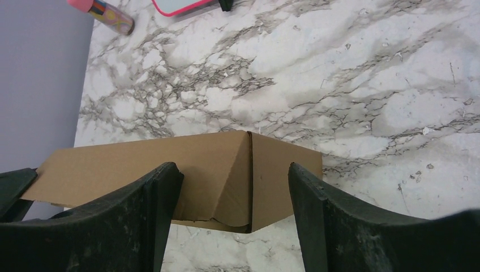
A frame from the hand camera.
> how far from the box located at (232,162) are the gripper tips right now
I'd put it at 0.010 m.
